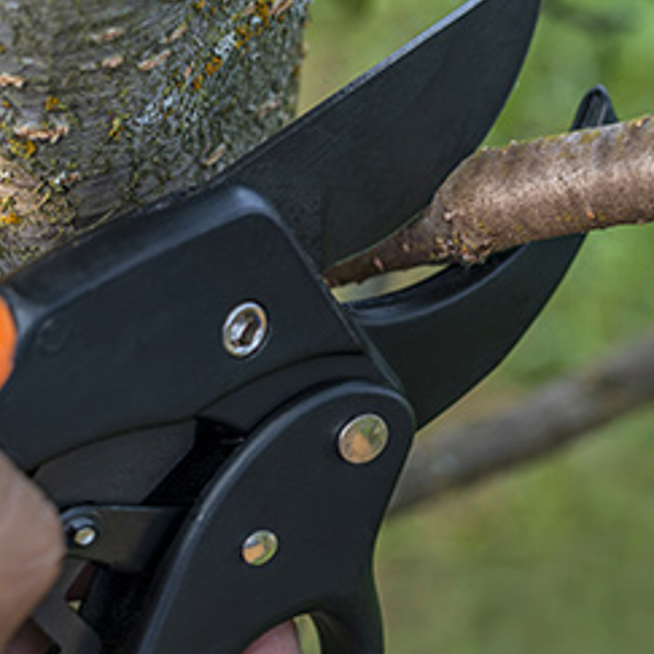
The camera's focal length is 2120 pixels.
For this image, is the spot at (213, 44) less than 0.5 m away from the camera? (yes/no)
yes

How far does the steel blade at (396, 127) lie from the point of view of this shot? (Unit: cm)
approximately 28.9 cm

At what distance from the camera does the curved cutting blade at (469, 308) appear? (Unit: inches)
approximately 12.1 in

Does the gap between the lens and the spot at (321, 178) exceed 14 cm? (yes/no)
yes

